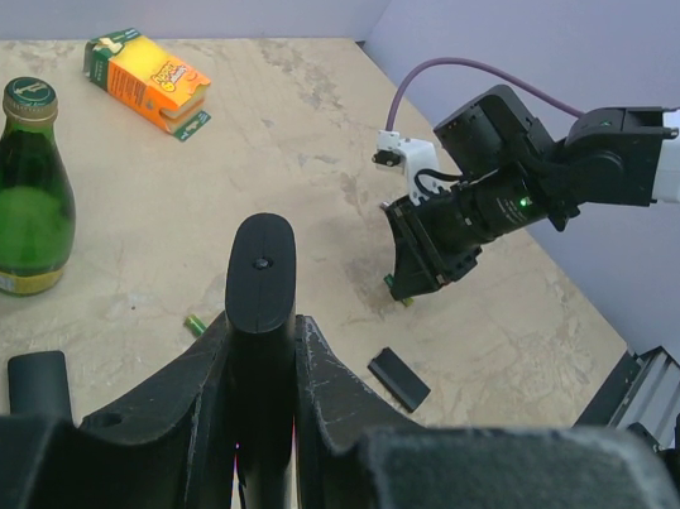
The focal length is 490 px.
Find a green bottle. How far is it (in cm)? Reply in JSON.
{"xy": [24, 212], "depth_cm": 32.6}
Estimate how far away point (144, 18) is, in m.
0.64
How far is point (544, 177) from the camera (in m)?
0.39
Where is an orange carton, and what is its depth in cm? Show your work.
Position in the image: (148, 78)
Opposite edges: (91, 40), (207, 118)
Span in pixels = sqrt((207 - 91)^2 + (118 - 40)^2) = 140 px
Actual span: about 15.4 cm
Depth = focal length * actual span / span in pixels = 490 * 15.4 / 140 = 53.9 cm
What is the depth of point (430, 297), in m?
0.60
